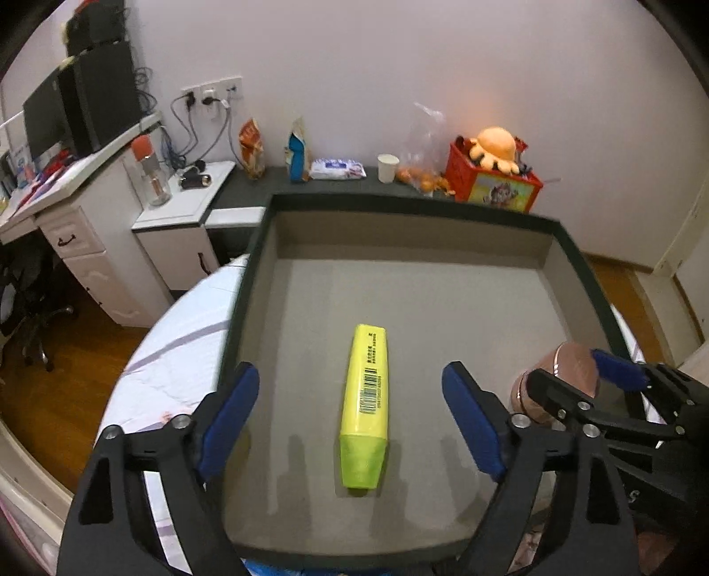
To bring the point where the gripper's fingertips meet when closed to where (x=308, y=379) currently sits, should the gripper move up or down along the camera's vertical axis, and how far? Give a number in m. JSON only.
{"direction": "down", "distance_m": 0.022}

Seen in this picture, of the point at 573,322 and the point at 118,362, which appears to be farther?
the point at 118,362

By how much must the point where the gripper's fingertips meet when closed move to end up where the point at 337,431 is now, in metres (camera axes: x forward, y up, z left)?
(0.019, -0.049, 0.006)

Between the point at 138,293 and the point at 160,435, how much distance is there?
100.4cm

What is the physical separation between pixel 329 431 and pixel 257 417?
4.5cm

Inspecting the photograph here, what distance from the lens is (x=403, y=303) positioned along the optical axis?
210mm

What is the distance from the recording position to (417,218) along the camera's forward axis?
21.9cm

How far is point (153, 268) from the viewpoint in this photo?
866 millimetres

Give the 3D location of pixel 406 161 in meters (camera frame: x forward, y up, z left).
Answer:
(0.885, 0.465, -0.209)

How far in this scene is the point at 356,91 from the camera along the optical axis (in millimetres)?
751

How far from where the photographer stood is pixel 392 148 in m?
0.923

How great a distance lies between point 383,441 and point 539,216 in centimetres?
24.2

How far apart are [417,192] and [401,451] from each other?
2.939ft

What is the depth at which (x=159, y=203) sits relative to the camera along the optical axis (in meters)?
0.753

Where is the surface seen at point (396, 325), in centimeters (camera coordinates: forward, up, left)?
(19.7, -2.5, -3.6)

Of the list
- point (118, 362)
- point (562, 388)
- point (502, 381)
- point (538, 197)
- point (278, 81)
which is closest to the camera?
point (562, 388)

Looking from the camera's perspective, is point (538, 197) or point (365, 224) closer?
point (365, 224)

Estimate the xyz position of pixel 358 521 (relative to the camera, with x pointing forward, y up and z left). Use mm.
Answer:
(115, -131, -6)

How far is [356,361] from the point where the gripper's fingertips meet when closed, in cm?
3.4

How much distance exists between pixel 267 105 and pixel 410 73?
50.9cm

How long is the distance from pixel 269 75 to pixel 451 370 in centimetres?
101.4

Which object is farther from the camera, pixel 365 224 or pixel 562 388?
pixel 365 224

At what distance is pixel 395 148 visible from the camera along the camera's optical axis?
0.923m

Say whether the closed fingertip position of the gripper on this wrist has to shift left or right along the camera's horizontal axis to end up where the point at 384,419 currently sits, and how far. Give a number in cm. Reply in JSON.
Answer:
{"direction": "right", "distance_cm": 2.1}

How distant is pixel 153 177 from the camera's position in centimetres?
68.1

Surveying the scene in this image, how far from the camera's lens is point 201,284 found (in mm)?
221

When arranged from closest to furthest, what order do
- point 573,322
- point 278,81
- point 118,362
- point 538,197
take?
point 573,322, point 278,81, point 118,362, point 538,197
